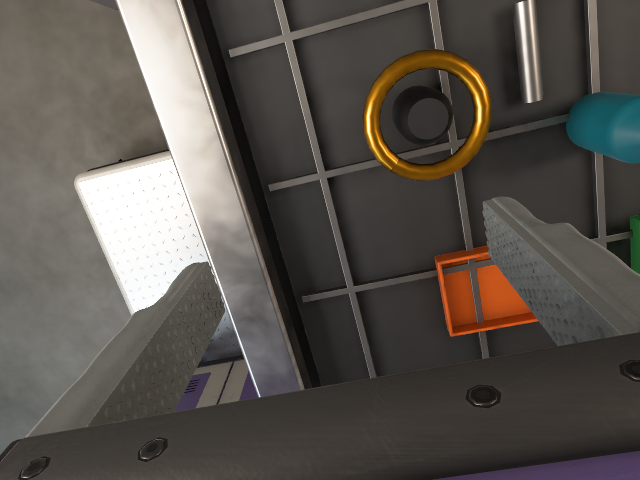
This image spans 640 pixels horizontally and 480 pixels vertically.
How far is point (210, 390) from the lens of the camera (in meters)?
1.155

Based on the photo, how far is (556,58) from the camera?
446 millimetres

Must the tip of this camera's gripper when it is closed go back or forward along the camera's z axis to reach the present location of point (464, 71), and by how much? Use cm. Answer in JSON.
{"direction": "forward", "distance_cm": 20.7}

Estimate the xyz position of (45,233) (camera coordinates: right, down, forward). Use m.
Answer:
(-0.841, -0.020, 1.405)

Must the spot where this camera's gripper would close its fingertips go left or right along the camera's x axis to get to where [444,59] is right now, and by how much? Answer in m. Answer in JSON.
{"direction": "right", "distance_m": 0.095}

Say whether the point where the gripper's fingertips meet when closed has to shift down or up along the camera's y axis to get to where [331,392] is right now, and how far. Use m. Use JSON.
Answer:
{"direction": "down", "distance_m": 0.017}

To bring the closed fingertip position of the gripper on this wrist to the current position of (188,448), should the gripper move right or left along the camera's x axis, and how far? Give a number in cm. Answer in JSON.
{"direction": "left", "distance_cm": 3.0}

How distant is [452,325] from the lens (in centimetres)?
55.0

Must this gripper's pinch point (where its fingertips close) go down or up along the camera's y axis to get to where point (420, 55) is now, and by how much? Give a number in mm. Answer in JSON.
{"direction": "up", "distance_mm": 165}

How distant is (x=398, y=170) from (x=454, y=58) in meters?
0.105

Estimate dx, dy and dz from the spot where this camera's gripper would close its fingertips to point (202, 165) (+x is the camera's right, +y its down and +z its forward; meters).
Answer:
(-0.128, -0.082, 0.272)

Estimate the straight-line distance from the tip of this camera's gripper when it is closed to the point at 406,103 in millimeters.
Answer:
271

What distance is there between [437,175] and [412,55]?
0.108m

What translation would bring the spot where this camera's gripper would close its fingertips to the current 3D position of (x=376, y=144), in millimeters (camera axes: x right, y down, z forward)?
(41, -95, 233)

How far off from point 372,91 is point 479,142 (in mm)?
107

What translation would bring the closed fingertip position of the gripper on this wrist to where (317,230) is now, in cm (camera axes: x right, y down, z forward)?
(-1.3, -1.8, 33.8)

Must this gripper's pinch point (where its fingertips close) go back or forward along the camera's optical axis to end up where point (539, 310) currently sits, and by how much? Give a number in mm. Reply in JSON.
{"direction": "back", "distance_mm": 56}

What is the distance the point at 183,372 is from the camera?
148mm

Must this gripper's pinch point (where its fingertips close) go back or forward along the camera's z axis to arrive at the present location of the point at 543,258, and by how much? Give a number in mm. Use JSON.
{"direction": "back", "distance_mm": 65}

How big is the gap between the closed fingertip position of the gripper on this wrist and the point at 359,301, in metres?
0.375
